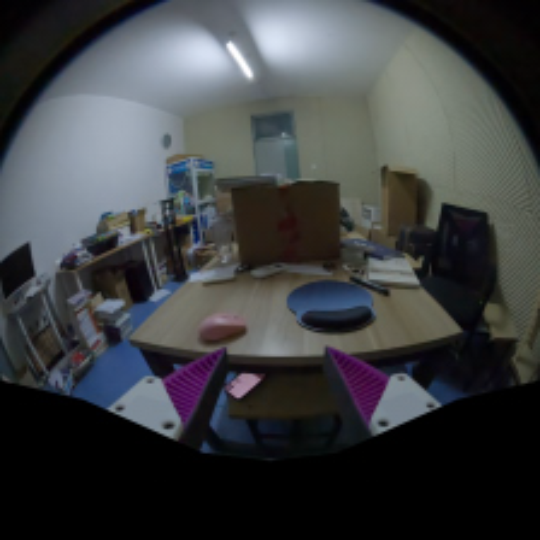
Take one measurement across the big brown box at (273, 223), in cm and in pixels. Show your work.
Actual size ≈ 41.7 cm
Opposite edges: (234, 226), (339, 219)
Apparent size = √((339 − 234)² + (226 − 219)²) = 105 px
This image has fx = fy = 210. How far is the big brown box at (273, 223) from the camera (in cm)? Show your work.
Depth = focal length × actual size / apparent size = 210 × 41.7 / 105 = 83.4 cm
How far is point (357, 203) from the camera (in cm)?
343.8
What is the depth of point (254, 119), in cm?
344.5
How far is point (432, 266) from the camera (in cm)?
119.1
